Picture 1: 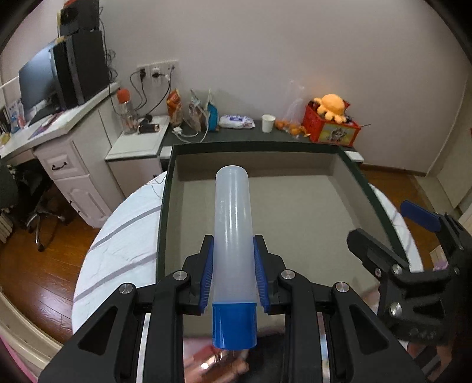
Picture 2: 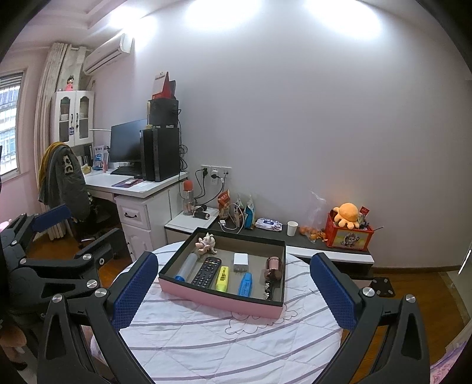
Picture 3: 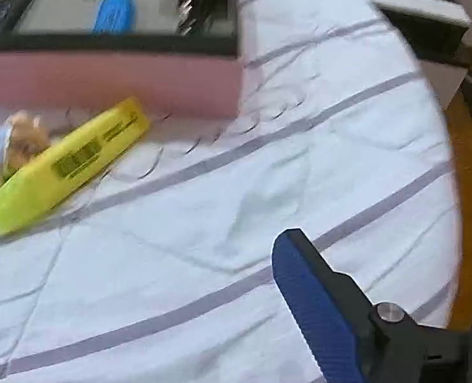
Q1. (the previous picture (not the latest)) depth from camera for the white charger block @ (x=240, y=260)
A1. It's roughly 473 millimetres from the lens.

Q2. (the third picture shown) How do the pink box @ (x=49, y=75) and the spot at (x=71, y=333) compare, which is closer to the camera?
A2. Should be the spot at (x=71, y=333).

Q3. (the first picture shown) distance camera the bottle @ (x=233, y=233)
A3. 120 millimetres, roughly.

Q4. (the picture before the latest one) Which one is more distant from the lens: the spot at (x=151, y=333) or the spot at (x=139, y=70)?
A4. The spot at (x=139, y=70).

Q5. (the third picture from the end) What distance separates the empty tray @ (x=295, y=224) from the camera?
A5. Roughly 229 millimetres.

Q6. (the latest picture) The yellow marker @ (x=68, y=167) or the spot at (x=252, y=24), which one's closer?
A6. It looks like the yellow marker @ (x=68, y=167) is nearer.

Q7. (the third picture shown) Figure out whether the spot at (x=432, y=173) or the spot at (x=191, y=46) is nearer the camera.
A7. Should be the spot at (x=191, y=46).

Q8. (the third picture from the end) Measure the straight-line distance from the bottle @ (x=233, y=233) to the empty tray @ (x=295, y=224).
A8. I'd say 139 millimetres.

